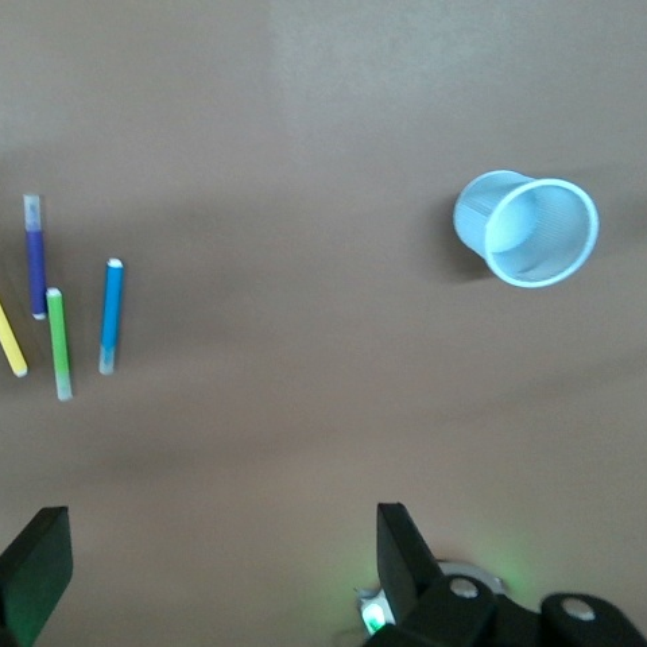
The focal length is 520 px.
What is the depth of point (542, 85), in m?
0.470
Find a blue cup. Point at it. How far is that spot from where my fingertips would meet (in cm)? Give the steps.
Where the fingertips would meet: pixel (224, 515), depth ≈ 16.4 cm
Blue cup: pixel (533, 228), depth ≈ 50.2 cm
Forward = object depth - fingertip depth = 50.2 - 16.4 = 33.8 cm
Right of the fingertips ≈ 27.6 cm
Down from the fingertips ≈ -15.4 cm
Distance = √(forward² + right² + down²) = √(33.8² + 27.6² + (-15.4)²) = 46.3 cm
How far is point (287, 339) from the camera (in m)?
0.573
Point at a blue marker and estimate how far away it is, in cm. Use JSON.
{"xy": [113, 266], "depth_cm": 54.4}
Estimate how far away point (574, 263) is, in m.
0.431
